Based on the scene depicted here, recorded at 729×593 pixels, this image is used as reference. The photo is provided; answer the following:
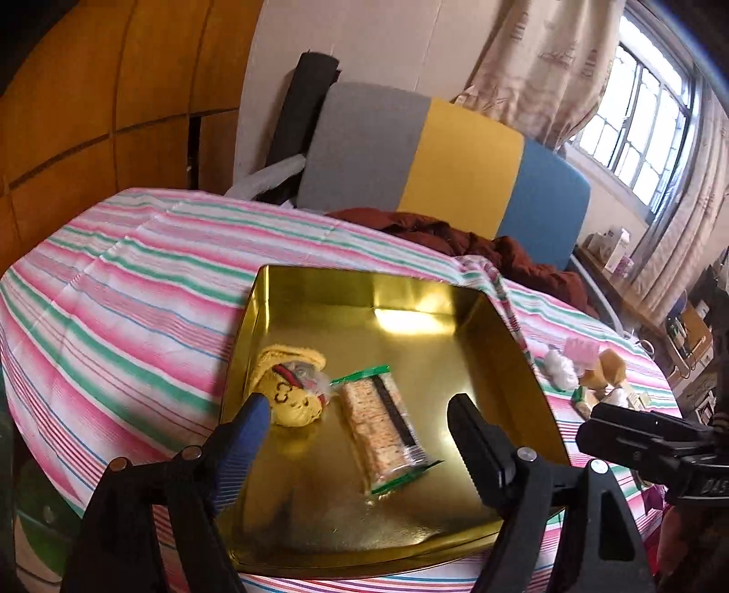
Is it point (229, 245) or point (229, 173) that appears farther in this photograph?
point (229, 173)

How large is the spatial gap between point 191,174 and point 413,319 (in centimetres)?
114.3

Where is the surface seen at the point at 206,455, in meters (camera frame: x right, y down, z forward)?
(-0.047, 0.042, 0.070)

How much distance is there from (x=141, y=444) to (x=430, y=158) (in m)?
1.034

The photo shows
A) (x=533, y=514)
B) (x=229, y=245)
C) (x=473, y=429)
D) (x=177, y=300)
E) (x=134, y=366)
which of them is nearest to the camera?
(x=533, y=514)

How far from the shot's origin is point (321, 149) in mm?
880

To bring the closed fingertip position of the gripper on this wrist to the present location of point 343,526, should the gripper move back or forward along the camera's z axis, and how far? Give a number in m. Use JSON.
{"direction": "forward", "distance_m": 0.032}

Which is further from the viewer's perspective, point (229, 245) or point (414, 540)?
point (229, 245)

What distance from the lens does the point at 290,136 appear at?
92.5 cm

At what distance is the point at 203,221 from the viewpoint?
422mm

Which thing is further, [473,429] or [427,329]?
[427,329]

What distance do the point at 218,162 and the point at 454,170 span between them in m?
1.030

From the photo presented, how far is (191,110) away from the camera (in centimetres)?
70.2

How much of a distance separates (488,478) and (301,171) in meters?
1.081

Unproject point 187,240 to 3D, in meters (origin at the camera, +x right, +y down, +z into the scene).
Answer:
(-0.270, -0.124, 0.372)

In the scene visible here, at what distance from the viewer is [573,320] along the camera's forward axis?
47.6 centimetres

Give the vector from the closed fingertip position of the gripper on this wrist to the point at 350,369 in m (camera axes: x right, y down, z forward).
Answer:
(-0.007, 0.014, 0.138)

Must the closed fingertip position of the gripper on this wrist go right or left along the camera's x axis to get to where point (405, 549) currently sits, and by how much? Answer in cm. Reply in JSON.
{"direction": "right", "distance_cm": 3.5}

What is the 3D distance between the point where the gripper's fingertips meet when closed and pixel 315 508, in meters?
0.114

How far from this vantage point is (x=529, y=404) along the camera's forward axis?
0.236 metres

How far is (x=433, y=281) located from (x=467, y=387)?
130mm

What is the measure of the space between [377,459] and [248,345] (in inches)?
5.76

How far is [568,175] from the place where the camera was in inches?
30.17

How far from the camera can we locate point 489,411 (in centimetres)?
26.2

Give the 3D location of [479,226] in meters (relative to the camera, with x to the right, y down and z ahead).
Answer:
(0.439, -0.335, 0.911)

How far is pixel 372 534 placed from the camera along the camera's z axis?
16.1 cm

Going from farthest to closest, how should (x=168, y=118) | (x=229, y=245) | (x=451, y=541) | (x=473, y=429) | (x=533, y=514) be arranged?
1. (x=168, y=118)
2. (x=229, y=245)
3. (x=451, y=541)
4. (x=473, y=429)
5. (x=533, y=514)
